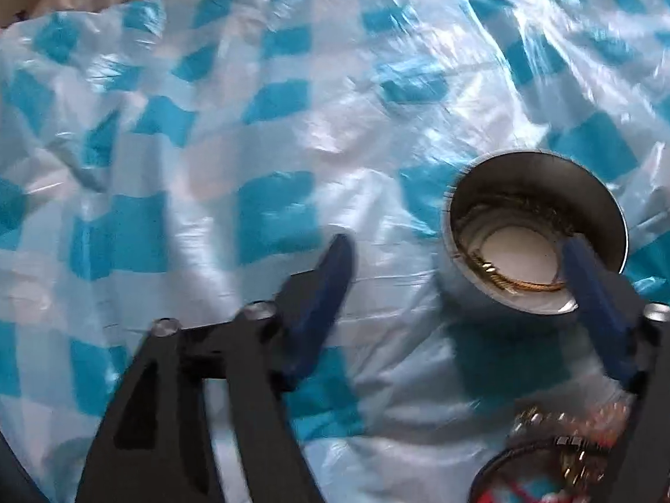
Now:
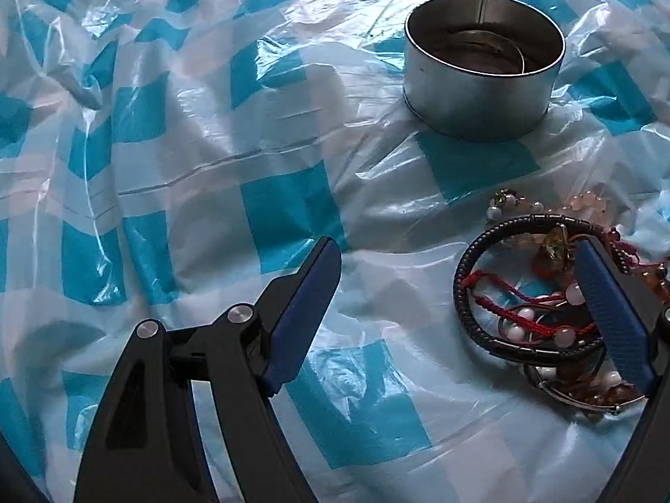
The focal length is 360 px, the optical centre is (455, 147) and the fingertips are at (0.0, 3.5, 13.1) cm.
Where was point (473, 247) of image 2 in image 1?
[492, 465]
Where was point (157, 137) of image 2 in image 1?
[159, 274]
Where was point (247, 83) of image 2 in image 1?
[254, 235]
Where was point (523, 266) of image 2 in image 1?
[536, 467]
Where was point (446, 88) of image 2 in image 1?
[482, 299]
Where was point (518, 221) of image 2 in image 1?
[539, 445]
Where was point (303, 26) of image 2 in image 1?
[322, 156]
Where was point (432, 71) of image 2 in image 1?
[467, 275]
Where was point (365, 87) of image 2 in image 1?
[390, 262]
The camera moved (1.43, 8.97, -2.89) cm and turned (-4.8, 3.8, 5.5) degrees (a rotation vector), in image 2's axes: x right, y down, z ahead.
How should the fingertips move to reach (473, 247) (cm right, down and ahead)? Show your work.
In image 1: (492, 465)
Lens distortion: too large to triangulate
Estimated depth ≈ 15.9 cm
Right of the camera = (x - centre x) × depth / focal length = (473 - 455) × 15.9 / 360 = 0.8 cm
Down from the camera = (y - centre y) × depth / focal length = (247 - 147) × 15.9 / 360 = 4.4 cm
From the fingertips = (right, down, depth) - fingertips = (0.8, 4.4, 15.9) - (0.0, 3.5, 13.1) = (0.8, 0.9, 2.8) cm
Is that point where the fingertips would close? no
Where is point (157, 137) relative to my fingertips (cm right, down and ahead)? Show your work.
In image 1: (159, 274)
Lens distortion: too large to triangulate
Estimated depth ≈ 17.8 cm
Right of the camera ≈ -19.8 cm
Down from the camera ≈ -0.6 cm
From the fingertips = (right, down, depth) - fingertips = (-19.8, -0.6, 17.8) - (0.0, 3.5, 13.1) = (-19.8, -4.1, 4.7) cm
Is that point where the fingertips would close? no
